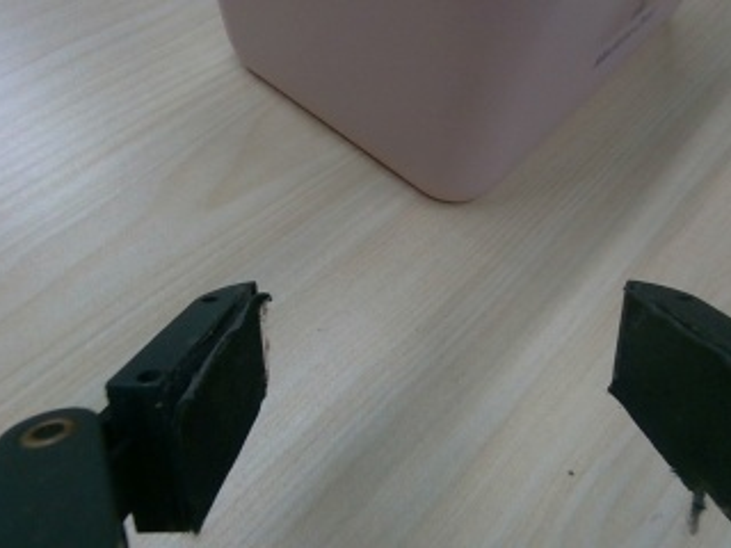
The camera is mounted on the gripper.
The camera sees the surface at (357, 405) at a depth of 15.8 centimetres.
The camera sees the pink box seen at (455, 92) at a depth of 15.3 centimetres.
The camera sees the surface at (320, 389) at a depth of 16.0 centimetres.
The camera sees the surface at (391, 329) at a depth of 17.1 centimetres.
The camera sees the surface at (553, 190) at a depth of 20.3 centimetres.
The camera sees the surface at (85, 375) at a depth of 16.3 centimetres.
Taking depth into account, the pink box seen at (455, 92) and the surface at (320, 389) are 10.3 centimetres apart.
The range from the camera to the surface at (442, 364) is 16.4 centimetres.
